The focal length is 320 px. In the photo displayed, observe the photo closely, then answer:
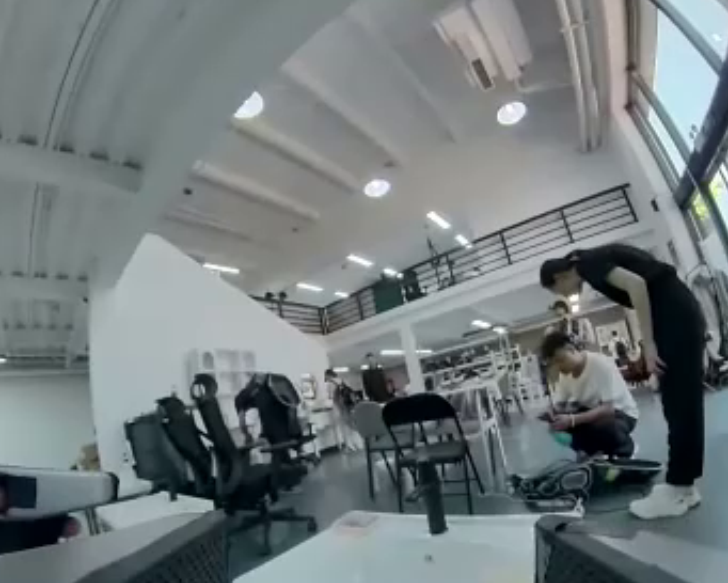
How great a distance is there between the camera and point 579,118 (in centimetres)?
492.2

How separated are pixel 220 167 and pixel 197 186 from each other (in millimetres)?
685

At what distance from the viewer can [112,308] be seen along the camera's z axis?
2902 mm

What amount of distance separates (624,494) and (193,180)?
776.8 cm

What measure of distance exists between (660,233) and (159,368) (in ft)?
23.05

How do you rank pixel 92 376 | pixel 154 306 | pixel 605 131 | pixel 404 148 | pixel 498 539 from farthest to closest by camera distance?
1. pixel 404 148
2. pixel 605 131
3. pixel 154 306
4. pixel 92 376
5. pixel 498 539

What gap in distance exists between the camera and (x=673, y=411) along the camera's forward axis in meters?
0.91

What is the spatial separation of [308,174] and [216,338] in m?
4.36

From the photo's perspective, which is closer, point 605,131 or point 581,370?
point 581,370

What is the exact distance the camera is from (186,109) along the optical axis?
1552mm

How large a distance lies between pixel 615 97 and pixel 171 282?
7.02 m

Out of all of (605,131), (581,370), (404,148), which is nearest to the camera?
(581,370)

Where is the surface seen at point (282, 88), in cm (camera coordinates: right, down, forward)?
(-132.1, -337.3, 504.5)

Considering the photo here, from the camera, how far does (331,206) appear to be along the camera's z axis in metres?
8.25

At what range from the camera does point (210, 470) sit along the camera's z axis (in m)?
1.92

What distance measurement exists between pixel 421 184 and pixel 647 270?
6.29 m

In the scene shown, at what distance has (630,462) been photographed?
1264mm

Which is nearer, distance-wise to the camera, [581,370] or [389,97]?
[581,370]

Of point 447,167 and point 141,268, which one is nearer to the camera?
point 141,268

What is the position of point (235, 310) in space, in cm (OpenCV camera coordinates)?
(-191.3, 24.5, 468.2)

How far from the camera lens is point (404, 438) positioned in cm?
218.7

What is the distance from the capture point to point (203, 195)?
22.118 ft

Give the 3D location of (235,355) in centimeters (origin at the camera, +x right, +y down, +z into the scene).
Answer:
(-179.5, 84.7, 428.2)
